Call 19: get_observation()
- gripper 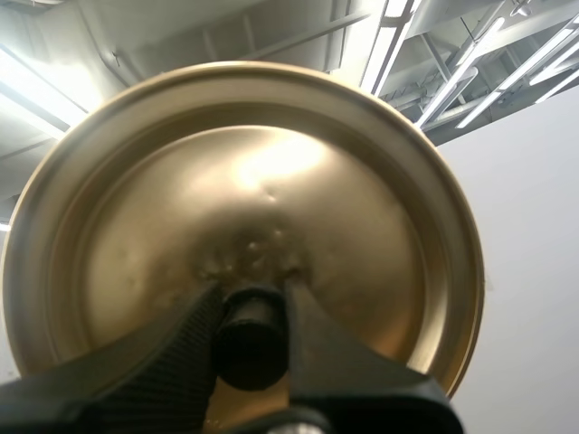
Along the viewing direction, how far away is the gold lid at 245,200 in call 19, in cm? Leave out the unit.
13.6
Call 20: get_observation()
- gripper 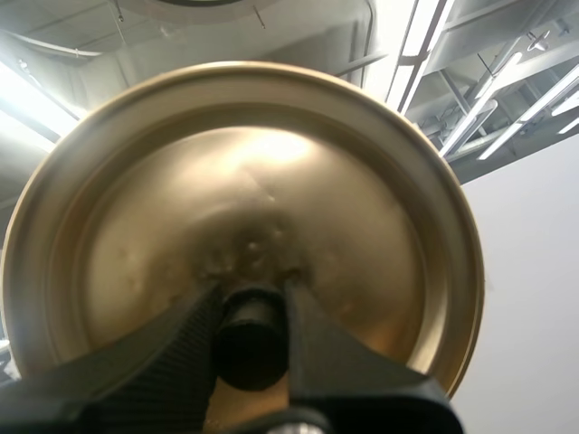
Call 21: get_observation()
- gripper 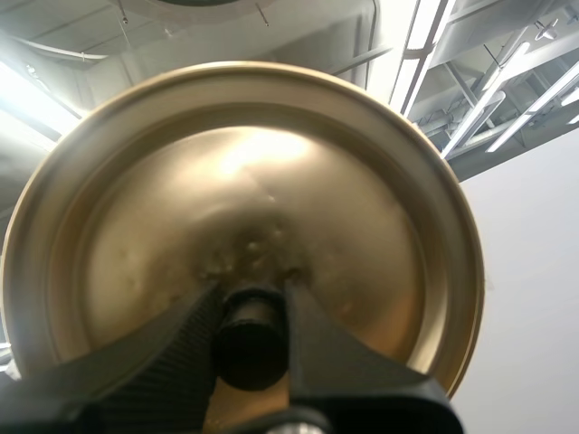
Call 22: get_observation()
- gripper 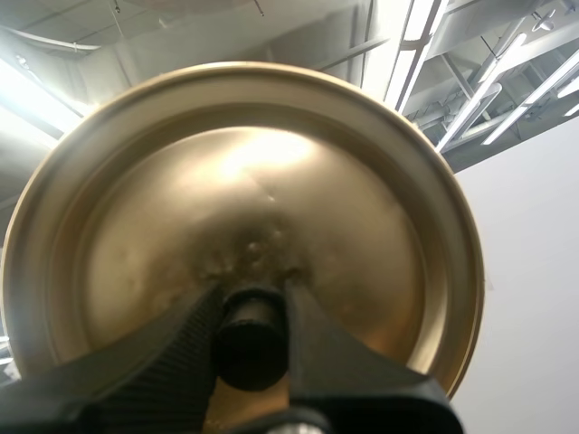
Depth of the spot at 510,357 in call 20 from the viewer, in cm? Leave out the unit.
41.2
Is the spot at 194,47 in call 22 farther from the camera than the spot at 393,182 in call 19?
Yes
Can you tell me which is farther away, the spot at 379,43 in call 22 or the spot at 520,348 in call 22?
spot at 379,43 in call 22
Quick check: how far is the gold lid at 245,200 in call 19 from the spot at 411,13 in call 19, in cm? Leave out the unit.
208.8
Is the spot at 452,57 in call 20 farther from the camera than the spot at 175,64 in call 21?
Yes
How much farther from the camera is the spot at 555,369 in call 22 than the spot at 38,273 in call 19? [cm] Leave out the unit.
27.3
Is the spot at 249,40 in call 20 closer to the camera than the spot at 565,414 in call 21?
No
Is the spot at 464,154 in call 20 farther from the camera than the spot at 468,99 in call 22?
Yes
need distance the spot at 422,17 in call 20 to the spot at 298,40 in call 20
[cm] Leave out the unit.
59.1
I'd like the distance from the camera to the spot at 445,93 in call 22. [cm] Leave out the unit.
371.0
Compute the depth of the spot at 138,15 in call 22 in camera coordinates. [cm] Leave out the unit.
173.5
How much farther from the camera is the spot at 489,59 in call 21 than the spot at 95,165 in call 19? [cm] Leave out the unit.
316.6
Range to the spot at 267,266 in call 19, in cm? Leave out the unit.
14.0
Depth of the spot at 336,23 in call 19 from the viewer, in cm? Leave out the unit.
197.6
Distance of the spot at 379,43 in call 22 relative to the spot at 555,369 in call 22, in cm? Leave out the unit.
201.1
